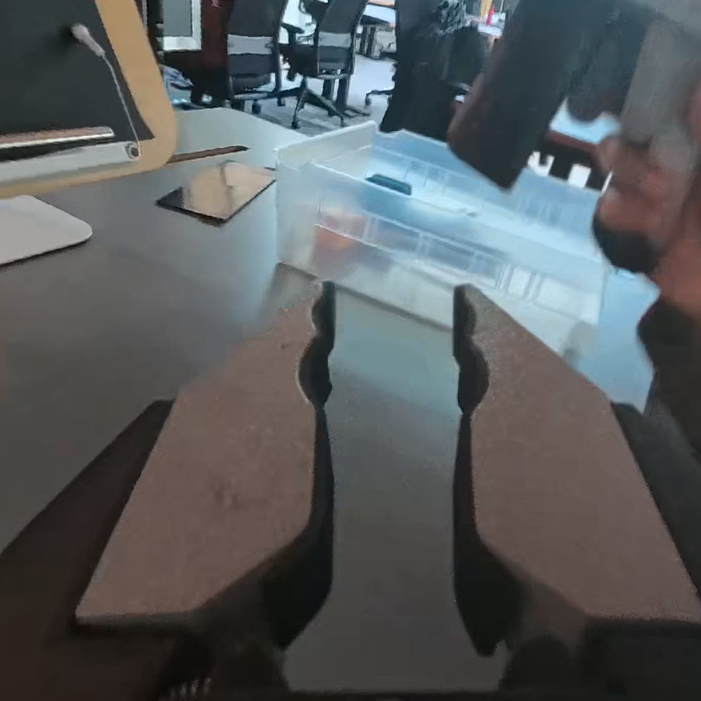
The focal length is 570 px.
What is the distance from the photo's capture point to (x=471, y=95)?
234mm

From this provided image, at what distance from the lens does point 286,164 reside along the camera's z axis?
0.47m

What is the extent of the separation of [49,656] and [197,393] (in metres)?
0.04

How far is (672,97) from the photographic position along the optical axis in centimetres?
23.6

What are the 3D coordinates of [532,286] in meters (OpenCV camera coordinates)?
(0.144, -0.050, 0.434)

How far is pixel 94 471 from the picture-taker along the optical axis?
0.09 meters

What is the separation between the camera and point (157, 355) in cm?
39.0

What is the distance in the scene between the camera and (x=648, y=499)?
74 millimetres

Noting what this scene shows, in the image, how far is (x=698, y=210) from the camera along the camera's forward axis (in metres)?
0.27

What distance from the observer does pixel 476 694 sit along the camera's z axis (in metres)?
0.05

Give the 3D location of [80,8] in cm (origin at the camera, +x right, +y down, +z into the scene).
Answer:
(-19.4, -25.2, 43.4)

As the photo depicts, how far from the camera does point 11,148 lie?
38.0 cm

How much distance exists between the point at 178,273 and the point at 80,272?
0.07m

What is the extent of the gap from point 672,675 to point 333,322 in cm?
8.7

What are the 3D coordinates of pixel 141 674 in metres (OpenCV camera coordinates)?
(-0.021, 0.033, 0.061)
